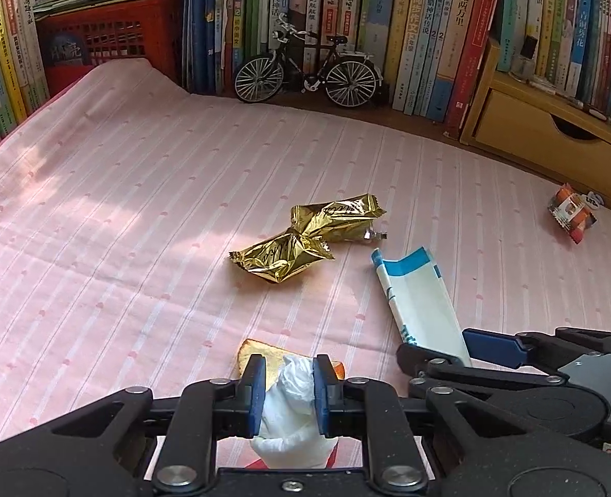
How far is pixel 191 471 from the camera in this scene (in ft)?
0.189

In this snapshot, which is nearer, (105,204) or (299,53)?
(105,204)

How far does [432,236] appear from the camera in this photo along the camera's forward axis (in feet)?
1.056

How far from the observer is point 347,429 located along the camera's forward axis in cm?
9.7

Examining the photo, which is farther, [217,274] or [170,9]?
[170,9]

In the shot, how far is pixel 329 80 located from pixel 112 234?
12.20 inches

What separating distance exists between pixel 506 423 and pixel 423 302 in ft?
0.654

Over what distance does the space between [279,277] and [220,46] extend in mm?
328

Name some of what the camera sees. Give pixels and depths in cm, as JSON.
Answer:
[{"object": "crumpled white tissue", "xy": [294, 410], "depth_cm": 12.8}, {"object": "model bicycle", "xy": [310, 76], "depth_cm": 44.3}, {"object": "pink striped cloth", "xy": [89, 235], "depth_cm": 29.3}, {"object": "red crate", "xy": [109, 45], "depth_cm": 42.0}]

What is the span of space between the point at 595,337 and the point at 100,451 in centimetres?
22.6

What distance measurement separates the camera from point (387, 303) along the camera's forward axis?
0.271m

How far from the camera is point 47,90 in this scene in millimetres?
444

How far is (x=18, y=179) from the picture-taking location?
315mm

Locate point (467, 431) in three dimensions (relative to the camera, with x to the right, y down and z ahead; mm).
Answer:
(35, 39, 70)

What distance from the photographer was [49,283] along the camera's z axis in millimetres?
259

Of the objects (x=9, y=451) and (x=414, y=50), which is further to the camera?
(x=414, y=50)

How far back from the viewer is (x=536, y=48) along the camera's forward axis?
372 mm

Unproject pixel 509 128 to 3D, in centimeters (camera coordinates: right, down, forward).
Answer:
(24.4, -14.5, 39.7)
